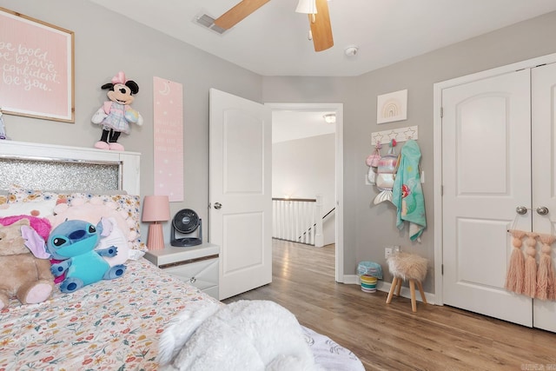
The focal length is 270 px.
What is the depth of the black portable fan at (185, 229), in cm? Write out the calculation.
Edge pixels: (186, 208), (186, 247)
True size ~ 34.3 cm
Apparent size = 247 - 208 = 39 px
Depth = focal length * true size / apparent size = 270 * 34.3 / 39 = 237.5 cm
